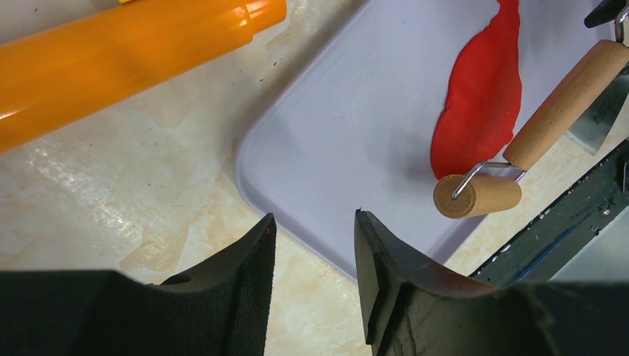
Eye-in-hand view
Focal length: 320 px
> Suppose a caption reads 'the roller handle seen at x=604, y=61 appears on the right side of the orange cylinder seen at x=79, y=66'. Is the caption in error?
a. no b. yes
a. no
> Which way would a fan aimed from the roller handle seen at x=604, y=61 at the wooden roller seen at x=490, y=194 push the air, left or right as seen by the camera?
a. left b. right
a. left
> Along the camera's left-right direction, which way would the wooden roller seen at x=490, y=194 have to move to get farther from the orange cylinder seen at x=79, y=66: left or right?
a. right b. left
a. right
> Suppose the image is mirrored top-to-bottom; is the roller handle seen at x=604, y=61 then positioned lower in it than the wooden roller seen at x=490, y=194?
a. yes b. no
a. yes
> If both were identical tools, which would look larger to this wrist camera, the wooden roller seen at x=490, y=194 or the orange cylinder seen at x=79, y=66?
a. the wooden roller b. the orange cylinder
b. the orange cylinder
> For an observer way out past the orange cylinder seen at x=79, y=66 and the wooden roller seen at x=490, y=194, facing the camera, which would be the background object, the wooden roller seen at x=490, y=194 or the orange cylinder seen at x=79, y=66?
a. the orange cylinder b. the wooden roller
a. the orange cylinder
